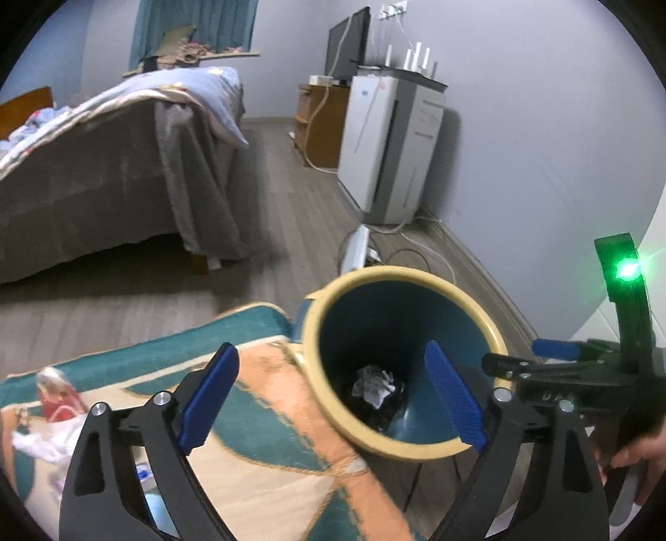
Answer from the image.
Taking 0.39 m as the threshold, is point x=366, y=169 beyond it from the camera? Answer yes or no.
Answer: yes
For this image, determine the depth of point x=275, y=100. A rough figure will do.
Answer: 2.33 m
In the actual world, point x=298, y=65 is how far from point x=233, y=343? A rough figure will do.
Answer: 3.00 m
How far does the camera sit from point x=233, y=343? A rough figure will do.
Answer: 0.26 m
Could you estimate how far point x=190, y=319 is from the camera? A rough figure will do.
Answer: 0.54 m
